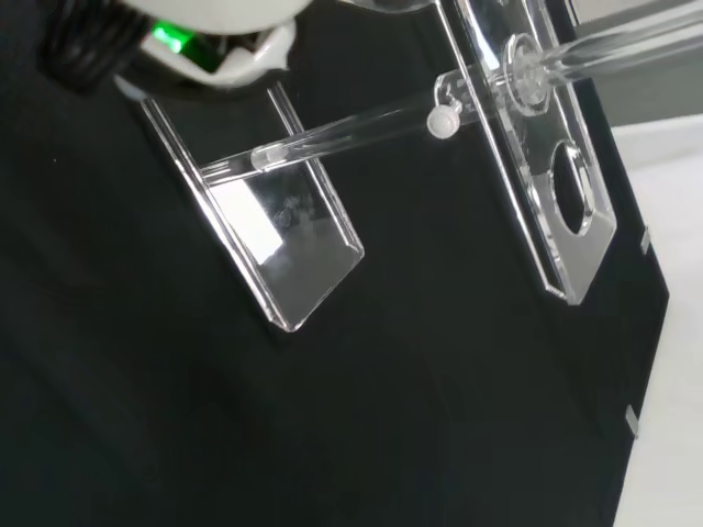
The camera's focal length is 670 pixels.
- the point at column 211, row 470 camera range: 36.0 cm
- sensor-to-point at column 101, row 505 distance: 31.2 cm
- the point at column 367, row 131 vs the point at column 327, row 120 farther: the point at column 327, row 120
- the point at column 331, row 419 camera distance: 43.2 cm
